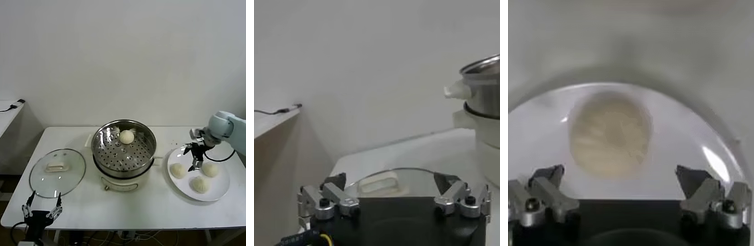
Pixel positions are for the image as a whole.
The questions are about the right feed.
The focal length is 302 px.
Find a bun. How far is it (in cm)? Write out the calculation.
Location: (610, 132)
Opposite edges: (610, 91), (610, 178)
Size in the image = 178 - 91 = 87 px
Real size ≈ 8.6 cm
Depth = focal length * real size / size in the image = 302 * 8.6 / 87 = 29.9 cm
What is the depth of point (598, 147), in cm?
28.3
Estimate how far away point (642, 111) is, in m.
0.310
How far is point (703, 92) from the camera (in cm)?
34.3
